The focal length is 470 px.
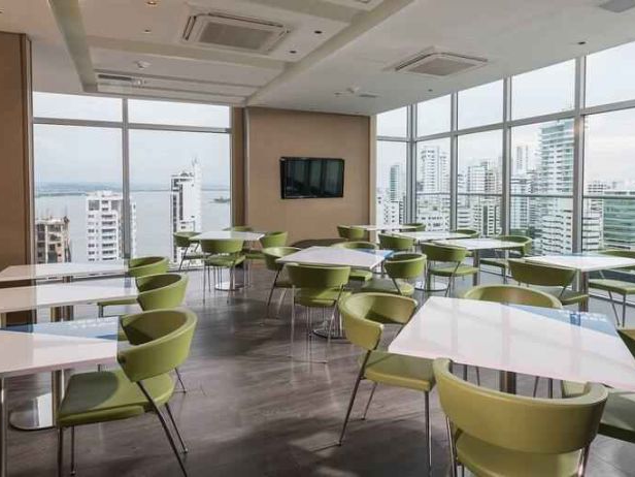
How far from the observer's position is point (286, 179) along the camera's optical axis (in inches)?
364

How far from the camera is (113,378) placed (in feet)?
8.19

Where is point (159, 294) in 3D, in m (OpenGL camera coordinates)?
(-1.07, -0.38, -3.14)

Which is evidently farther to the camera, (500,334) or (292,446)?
(292,446)

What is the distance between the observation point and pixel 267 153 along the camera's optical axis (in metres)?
9.11

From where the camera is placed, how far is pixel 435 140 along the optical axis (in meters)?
10.1

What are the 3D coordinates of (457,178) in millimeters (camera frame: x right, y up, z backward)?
(2784, 1206, -9546)

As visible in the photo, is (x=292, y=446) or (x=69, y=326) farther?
(x=292, y=446)

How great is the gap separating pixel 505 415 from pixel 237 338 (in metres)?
3.54

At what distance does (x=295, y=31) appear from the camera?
4.91 m

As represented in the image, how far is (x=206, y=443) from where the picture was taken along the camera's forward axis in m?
2.81

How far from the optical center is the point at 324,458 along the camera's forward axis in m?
2.66

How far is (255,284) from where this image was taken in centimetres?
751

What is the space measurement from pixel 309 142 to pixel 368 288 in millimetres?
5440

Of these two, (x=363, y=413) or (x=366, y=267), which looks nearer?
(x=363, y=413)

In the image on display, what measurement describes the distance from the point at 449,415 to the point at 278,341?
122 inches

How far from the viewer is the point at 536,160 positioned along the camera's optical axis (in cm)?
766

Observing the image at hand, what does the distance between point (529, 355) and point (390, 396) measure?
1.67 metres

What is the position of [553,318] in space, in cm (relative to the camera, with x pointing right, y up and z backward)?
(124, -42, -255)

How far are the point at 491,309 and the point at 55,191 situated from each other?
7.58m

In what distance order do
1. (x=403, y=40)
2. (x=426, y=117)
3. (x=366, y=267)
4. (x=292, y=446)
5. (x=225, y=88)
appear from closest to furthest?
1. (x=292, y=446)
2. (x=366, y=267)
3. (x=403, y=40)
4. (x=225, y=88)
5. (x=426, y=117)

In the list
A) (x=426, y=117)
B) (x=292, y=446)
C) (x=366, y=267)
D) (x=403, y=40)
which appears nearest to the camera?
(x=292, y=446)

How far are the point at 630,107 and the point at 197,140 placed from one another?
689 cm
